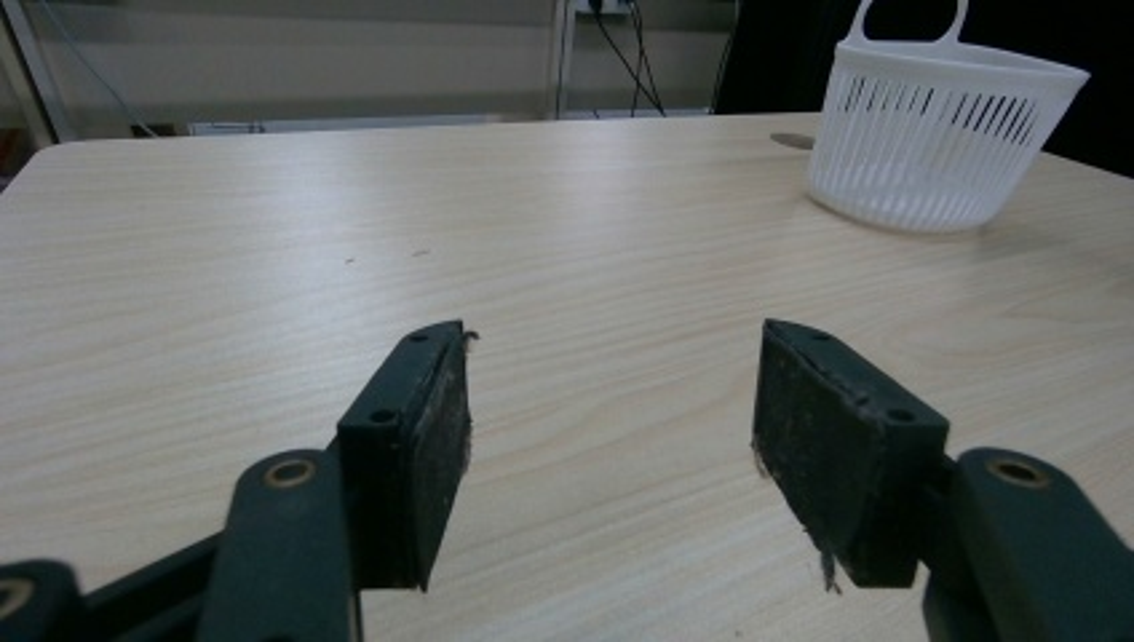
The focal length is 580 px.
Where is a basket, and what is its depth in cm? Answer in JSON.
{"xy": [940, 137], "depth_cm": 33.4}
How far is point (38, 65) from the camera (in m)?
1.17
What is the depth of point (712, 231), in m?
0.34
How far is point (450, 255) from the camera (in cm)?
28.8
